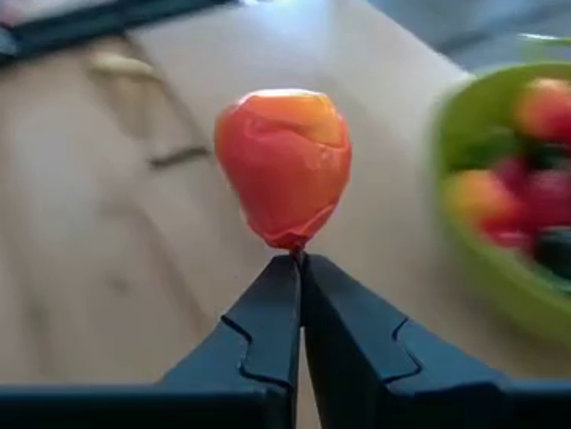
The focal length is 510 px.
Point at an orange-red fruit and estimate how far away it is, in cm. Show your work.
Position in the image: (551, 99)
Edges: (529, 135), (564, 80)
Size in the image = √((564 − 529)² + (135 − 80)²) = 65 px
Real size ≈ 3.1 cm
Depth = focal length × real size / size in the image = 510 × 3.1 / 65 = 24.3 cm
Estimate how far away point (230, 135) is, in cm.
10.4
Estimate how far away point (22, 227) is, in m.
0.455
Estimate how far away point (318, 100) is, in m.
0.104
